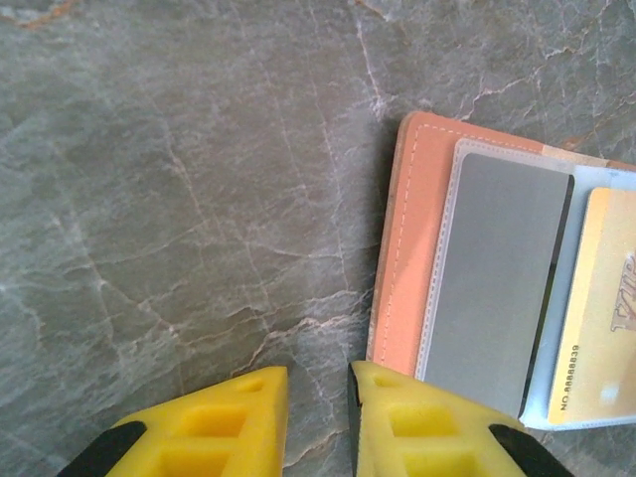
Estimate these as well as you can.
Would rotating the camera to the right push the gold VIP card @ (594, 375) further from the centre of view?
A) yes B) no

B) no

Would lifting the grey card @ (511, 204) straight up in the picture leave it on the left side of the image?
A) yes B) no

B) no

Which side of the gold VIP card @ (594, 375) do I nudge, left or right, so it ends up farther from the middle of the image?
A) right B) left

B) left

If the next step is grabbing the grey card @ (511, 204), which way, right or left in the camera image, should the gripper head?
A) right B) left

A) right

